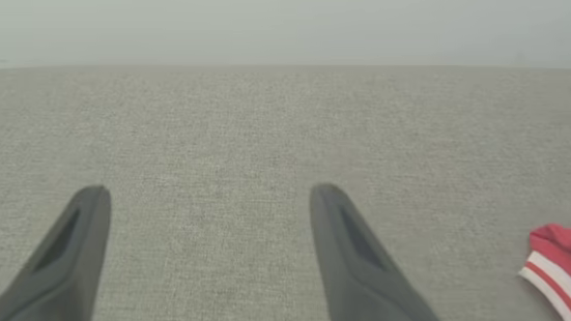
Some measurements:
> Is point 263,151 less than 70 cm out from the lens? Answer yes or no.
Yes
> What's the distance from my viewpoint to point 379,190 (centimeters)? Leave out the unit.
28.8
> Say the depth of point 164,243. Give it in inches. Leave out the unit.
9.8
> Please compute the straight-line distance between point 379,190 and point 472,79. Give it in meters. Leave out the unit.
0.191
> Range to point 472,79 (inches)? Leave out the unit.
16.9
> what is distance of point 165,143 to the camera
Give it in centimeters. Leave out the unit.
32.8
